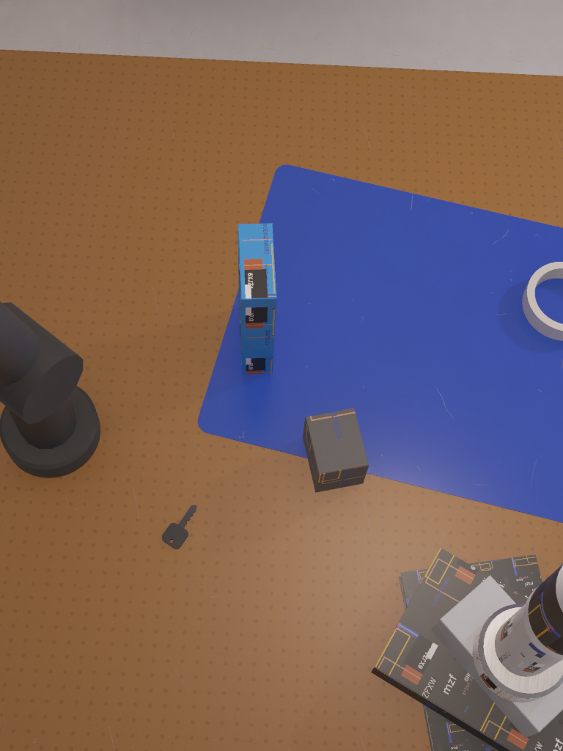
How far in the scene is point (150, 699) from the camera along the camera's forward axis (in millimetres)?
1059

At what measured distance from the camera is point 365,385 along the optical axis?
3.966 ft

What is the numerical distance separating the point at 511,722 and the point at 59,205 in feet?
2.587

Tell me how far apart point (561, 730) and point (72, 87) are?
3.182 ft

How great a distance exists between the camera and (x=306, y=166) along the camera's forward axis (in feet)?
4.371

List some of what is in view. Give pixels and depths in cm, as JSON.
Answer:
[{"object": "key", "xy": [178, 530], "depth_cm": 112.9}]

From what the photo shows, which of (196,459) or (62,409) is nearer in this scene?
(62,409)

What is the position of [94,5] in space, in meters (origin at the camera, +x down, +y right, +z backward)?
(-0.781, -0.394, -2.220)

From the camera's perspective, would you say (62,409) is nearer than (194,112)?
Yes

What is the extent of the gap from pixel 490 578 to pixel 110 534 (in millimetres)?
403

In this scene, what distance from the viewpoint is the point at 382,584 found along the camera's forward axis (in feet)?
3.658

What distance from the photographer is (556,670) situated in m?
0.948

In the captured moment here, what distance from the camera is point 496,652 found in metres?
0.946

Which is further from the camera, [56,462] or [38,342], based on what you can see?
[56,462]

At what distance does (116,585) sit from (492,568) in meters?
0.396

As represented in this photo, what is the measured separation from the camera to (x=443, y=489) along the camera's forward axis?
1.160 metres

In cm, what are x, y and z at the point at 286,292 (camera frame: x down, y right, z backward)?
(-9.9, 0.6, -125.6)

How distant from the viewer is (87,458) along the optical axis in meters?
1.152
